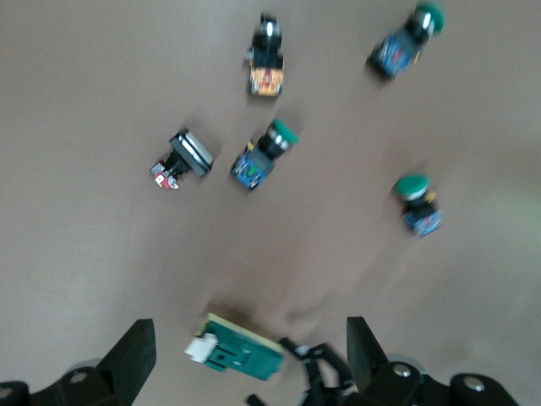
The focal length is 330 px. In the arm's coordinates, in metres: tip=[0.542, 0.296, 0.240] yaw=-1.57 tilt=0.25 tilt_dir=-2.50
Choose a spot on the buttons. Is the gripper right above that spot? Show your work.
Buttons: pixel (264, 156)
Where the gripper would land: (230, 193)
Offset right in the image ≈ 0.037 m
Offset up in the image ≈ 0.048 m
Image right, in the arm's axes = (cos(yaw), sin(yaw)) = (cos(-1.57), sin(-1.57)) = (0.001, -1.000)
Image up, in the arm's axes = (-sin(yaw), cos(yaw)) = (1.000, 0.001)
Move = offset right × image right + offset up × image up = 0.037 × (0.001, -1.000) + 0.048 × (1.000, 0.001) = (0.048, -0.037) m
Goal = tip + move = (0.542, 0.296) + (0.048, -0.037) = (0.590, 0.259) m
Distance to move = √(0.048² + (-0.037)²) = 0.061 m
Lined up (within 0.02 m)? 0.061 ≥ 0.02, so no
